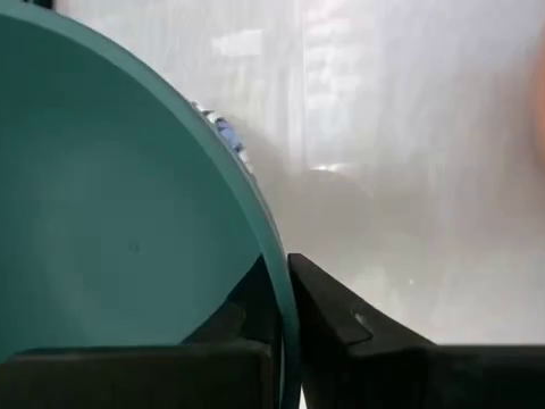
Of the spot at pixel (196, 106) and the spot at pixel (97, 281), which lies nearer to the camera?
That would be the spot at pixel (97, 281).
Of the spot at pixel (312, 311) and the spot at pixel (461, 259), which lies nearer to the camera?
That would be the spot at pixel (312, 311).
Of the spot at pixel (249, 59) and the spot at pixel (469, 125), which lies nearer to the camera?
That would be the spot at pixel (469, 125).
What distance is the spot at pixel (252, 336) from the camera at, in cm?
Depth: 6 cm.
